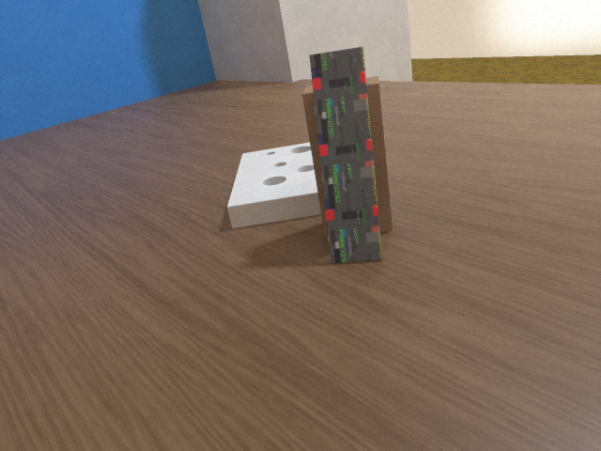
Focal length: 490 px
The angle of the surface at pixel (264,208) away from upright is 0°.
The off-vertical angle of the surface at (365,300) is 90°.
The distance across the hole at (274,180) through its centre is 2.6 centimeters.
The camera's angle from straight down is 65°.
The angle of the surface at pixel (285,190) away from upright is 90°.
